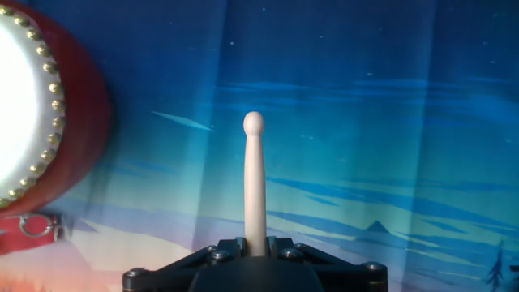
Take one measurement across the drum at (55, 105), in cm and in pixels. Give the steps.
Actual size ≈ 15.0 cm
Endpoints: (55, 23), (55, 198)
Size in pixels = 198 − 23 = 175 px
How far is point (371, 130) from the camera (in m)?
0.386
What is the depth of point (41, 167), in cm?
27.6
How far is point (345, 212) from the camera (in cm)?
38.7
